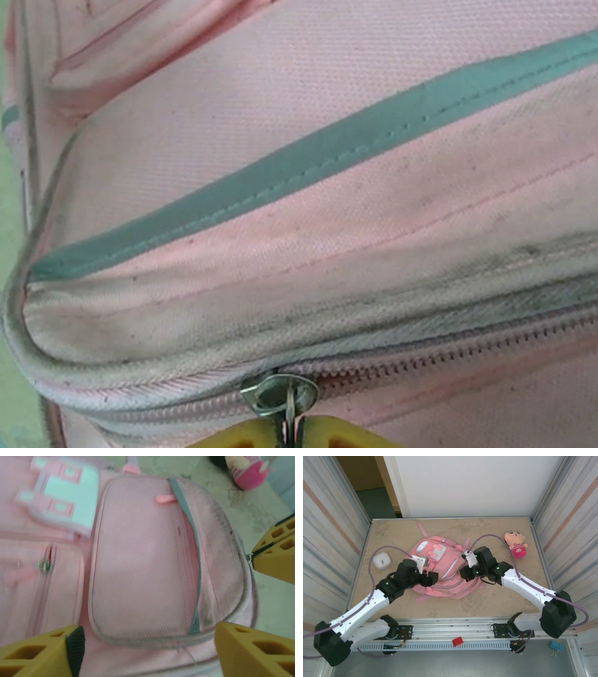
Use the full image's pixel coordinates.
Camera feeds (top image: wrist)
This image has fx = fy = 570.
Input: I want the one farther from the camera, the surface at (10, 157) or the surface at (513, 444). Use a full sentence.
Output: Between the surface at (10, 157) and the surface at (513, 444), the more distant from the lens is the surface at (10, 157).
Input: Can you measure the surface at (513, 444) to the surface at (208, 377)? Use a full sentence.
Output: The actual distance between the surface at (513, 444) and the surface at (208, 377) is close to 7.8 centimeters.
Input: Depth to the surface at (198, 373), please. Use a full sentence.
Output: The camera's distance to the surface at (198, 373) comes out to 12.1 centimeters.
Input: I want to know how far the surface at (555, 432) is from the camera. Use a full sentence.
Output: The surface at (555, 432) sits 13.9 centimeters from the camera.
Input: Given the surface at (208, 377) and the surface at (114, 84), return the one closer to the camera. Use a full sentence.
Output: Looking at the surface at (208, 377) and the surface at (114, 84), the camera sits closer to the surface at (208, 377).
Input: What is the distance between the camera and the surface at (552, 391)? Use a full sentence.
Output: The estimated depth of the surface at (552, 391) from the camera is 14.0 centimeters.
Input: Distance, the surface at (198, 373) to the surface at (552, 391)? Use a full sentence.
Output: In the real scene, the surface at (198, 373) and the surface at (552, 391) are separated by 8.7 centimeters, point to point.
